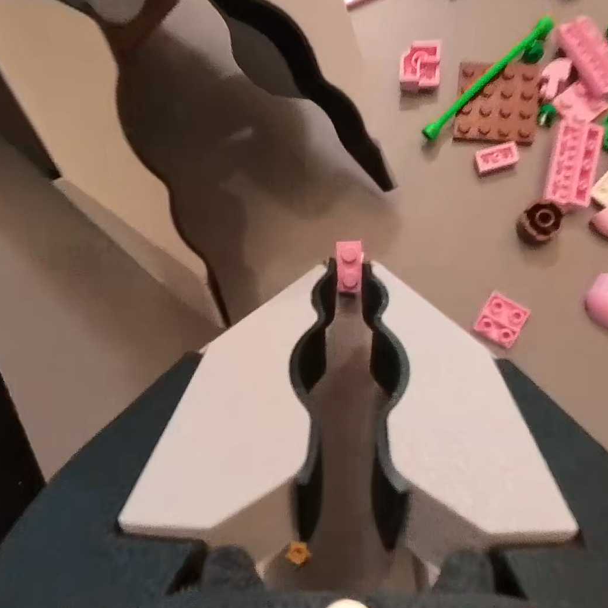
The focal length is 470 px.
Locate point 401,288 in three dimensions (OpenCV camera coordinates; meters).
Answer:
(0.026, -0.004, 0.115)

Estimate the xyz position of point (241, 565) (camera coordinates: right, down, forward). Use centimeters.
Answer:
(-0.7, 3.3, 5.9)

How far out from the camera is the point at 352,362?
18.6cm

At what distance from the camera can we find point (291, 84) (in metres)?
0.174

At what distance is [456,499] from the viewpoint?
0.214 feet

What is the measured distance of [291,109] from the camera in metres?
0.203

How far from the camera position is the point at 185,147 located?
0.209 m

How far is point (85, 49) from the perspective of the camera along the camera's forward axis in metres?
0.122

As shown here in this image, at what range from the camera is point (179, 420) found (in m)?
0.082

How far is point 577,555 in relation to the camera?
0.057 m

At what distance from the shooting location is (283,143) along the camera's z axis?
202 mm

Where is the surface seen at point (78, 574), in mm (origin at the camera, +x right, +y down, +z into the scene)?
(-27, 34, 62)
